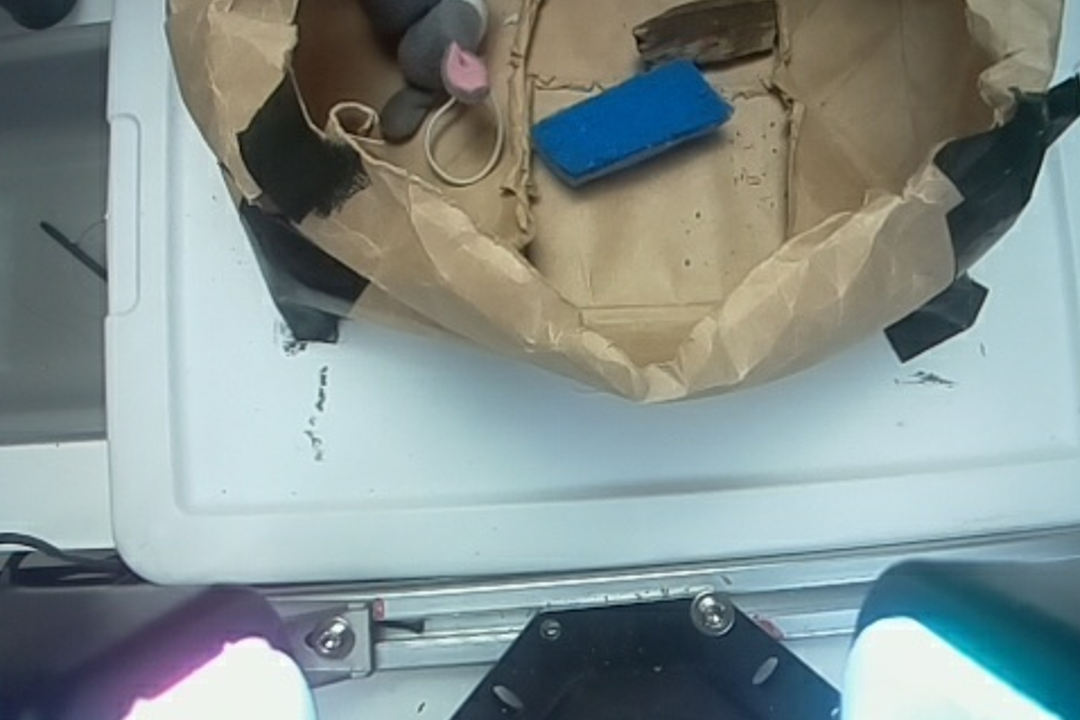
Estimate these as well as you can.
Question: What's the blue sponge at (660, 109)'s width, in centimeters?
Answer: 2.9 centimeters

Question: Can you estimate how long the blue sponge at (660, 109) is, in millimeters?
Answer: 69 millimeters

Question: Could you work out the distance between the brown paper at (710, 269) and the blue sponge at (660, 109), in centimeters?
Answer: 6.4 centimeters

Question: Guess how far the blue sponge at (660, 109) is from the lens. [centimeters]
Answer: 28.1 centimeters

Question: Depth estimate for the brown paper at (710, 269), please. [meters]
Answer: 0.292 meters

